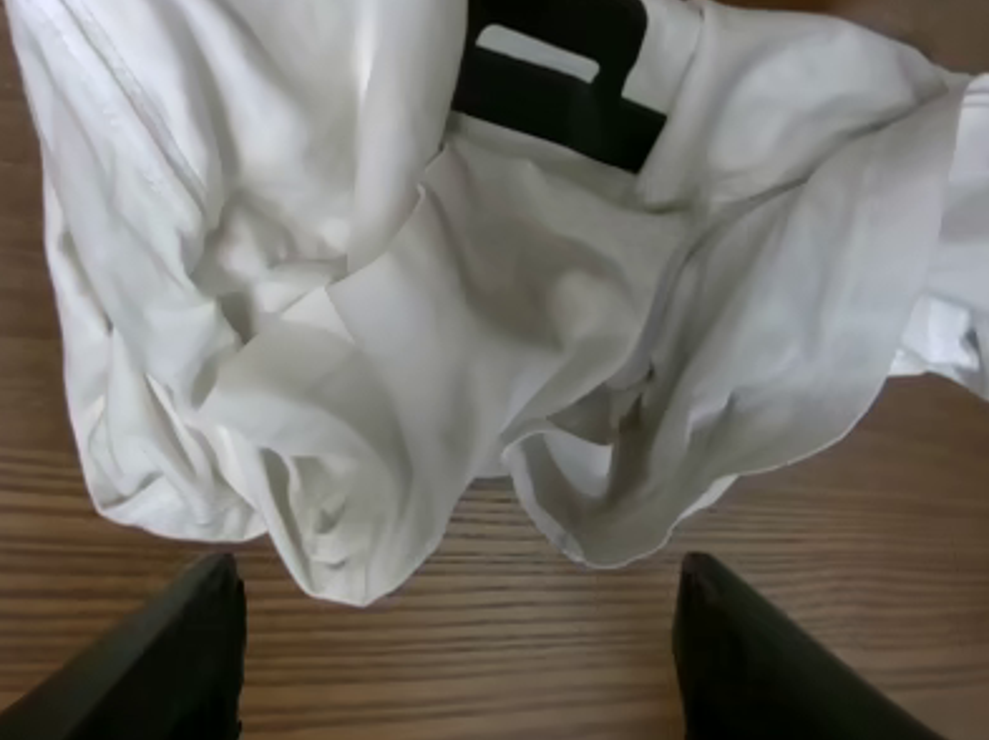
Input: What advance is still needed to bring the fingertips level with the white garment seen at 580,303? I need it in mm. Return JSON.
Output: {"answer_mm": 155}
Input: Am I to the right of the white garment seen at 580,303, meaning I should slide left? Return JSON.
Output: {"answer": false}
